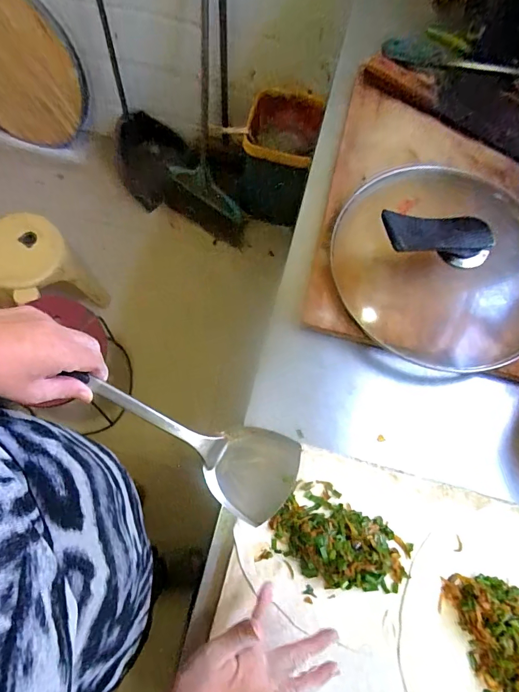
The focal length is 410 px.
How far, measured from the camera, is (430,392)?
571 millimetres

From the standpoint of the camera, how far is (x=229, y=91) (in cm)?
133.4

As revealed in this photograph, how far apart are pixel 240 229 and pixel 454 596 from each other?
1325mm

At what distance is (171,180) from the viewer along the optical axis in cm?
147.3

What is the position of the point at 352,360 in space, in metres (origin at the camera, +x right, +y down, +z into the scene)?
(0.121, 0.026, 0.563)

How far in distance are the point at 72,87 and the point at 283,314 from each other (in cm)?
126.6

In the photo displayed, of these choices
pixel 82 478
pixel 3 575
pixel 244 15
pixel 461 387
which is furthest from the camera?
pixel 244 15

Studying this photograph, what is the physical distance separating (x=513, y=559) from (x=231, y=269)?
124.8 centimetres

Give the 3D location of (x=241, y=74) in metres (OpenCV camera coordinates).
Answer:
(-0.063, -0.737, 1.299)

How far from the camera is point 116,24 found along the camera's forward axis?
48.28 inches

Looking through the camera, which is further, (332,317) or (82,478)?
(332,317)

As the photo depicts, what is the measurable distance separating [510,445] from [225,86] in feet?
4.04

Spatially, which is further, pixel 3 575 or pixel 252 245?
pixel 252 245

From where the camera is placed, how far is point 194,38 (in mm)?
1257

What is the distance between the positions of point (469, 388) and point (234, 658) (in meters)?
0.45

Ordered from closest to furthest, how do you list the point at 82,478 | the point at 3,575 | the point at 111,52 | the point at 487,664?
the point at 3,575
the point at 82,478
the point at 487,664
the point at 111,52

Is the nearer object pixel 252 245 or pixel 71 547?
pixel 71 547

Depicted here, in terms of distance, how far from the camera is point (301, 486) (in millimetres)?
470

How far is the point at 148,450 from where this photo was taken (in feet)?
3.56

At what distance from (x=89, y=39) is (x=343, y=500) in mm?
1441

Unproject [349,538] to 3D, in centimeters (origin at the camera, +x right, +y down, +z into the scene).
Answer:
(9.9, 21.5, 42.9)

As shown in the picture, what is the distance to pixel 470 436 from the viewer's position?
56.0 cm

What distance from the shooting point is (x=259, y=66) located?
1.28 meters
